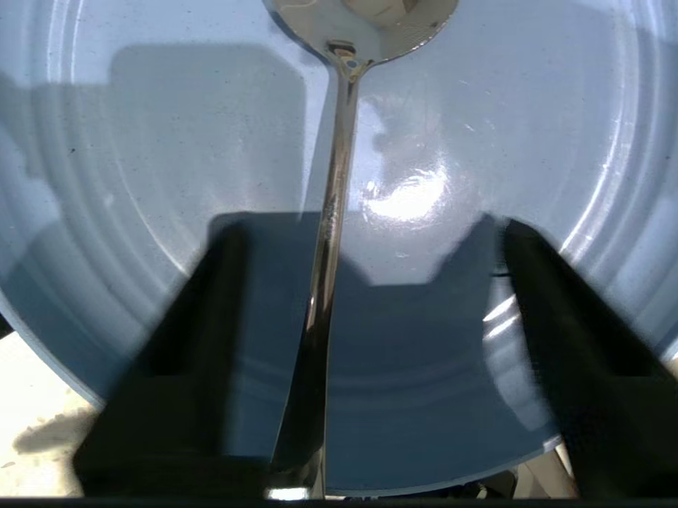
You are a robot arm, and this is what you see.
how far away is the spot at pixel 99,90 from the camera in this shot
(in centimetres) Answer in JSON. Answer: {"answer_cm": 12}
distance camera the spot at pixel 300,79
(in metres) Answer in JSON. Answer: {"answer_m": 0.13}
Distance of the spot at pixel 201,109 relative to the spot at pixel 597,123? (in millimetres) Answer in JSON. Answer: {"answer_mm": 109}
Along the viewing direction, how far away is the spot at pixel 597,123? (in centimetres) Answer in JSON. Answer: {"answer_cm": 13}
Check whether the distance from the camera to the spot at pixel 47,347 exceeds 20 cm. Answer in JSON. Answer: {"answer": false}
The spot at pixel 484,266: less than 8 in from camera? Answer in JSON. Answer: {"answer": true}
